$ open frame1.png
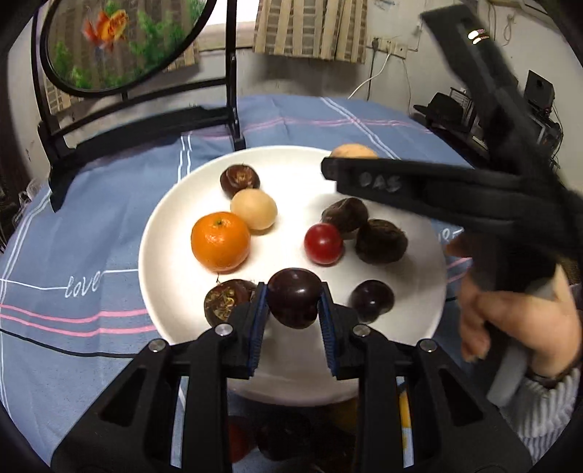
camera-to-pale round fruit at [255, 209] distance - 18.0 centimeters
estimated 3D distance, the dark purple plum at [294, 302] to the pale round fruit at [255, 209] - 9.8 centimeters
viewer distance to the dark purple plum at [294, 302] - 10.3 centimeters
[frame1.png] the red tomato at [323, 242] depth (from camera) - 16.7 centimeters
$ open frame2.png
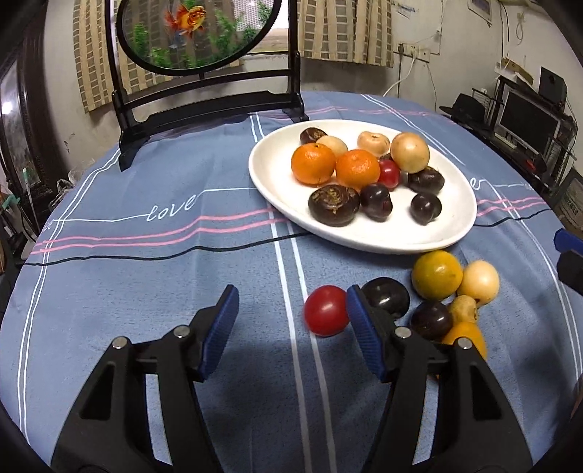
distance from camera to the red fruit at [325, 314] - 12.0 centimeters
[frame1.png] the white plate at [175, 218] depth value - 18.4 centimeters
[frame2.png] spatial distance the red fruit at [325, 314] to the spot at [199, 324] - 7.1 centimeters
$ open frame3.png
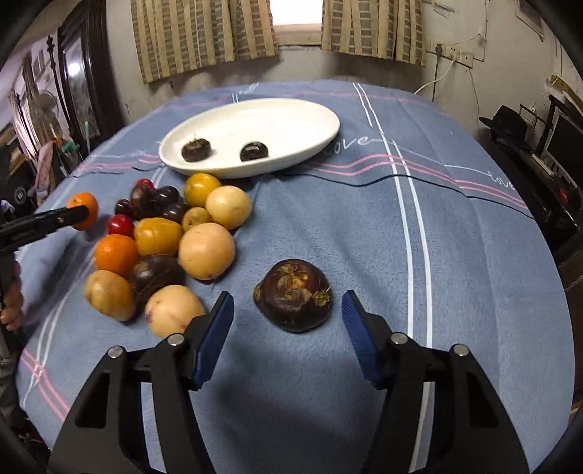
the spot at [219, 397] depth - 10.1 centimeters
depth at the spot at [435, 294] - 12.8 centimeters
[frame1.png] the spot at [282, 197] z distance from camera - 23.0 centimeters
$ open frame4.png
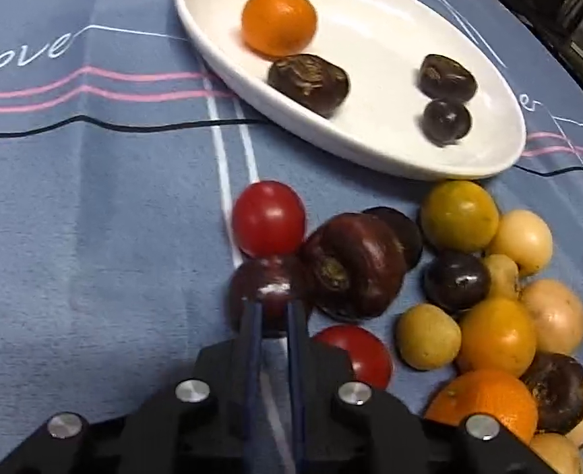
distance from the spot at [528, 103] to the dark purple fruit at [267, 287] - 30.2 centimeters
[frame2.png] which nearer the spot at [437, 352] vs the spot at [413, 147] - the spot at [437, 352]
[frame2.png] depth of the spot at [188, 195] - 22.5 centimeters
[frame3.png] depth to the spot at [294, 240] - 17.0 centimeters
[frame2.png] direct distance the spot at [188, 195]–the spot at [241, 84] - 91.1 centimeters
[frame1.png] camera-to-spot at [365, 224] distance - 18.7 centimeters
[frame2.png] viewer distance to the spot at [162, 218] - 20.4 centimeters
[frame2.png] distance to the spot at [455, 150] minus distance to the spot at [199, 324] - 21.8 centimeters
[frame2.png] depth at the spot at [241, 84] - 86.4 centimeters
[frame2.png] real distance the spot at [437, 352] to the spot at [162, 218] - 24.3 centimeters
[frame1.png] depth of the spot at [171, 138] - 32.3 centimeters
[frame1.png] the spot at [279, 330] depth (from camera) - 14.2 centimeters
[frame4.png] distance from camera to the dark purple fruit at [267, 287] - 13.7 centimeters
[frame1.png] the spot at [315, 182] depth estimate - 24.4 centimeters
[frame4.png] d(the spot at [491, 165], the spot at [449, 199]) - 4.7 centimeters
